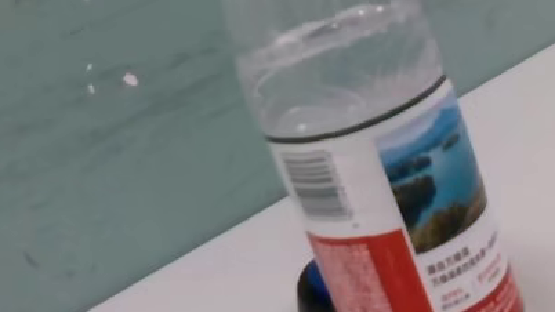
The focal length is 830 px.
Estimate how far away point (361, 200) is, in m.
0.26
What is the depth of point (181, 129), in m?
0.56
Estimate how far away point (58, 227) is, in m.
0.53
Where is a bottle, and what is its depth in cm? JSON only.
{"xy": [349, 95], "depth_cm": 25.2}
